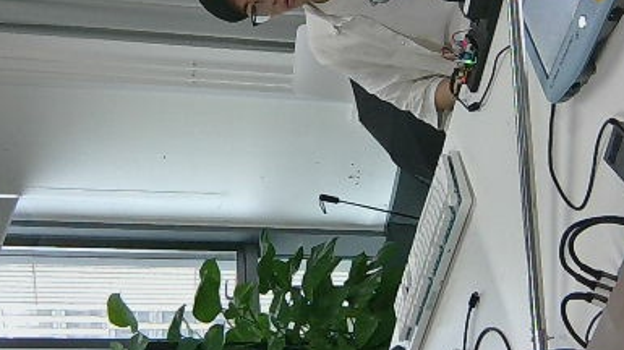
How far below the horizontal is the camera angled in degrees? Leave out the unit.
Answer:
8
